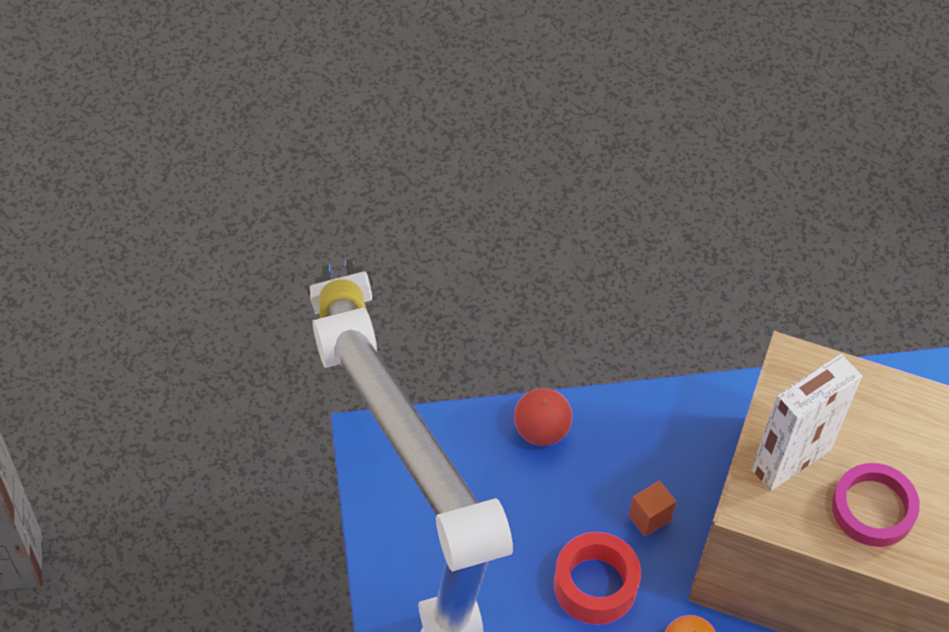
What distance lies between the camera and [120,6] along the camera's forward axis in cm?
394.0

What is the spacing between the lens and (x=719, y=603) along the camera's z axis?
233.2 cm

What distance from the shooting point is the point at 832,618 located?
225.2cm

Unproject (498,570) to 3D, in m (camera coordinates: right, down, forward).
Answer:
(0.032, 0.340, 2.373)

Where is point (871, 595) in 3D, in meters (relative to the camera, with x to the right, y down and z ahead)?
(0.484, 0.342, 2.167)

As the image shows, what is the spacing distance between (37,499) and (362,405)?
630 millimetres

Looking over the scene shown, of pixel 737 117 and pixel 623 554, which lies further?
pixel 737 117

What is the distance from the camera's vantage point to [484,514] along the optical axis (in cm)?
185.6

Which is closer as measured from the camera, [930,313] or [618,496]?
[618,496]

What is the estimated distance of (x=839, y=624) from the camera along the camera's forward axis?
225.9 centimetres

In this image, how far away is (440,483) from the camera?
191.9 cm

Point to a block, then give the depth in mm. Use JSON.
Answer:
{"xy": [651, 509], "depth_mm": 2363}

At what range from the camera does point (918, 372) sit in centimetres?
255.6

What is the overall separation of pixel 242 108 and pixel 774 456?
1973 millimetres

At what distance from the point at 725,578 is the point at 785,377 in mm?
267

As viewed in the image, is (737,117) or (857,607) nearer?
(857,607)

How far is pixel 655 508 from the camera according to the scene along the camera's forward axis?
7.755 ft

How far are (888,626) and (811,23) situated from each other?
2.054 m
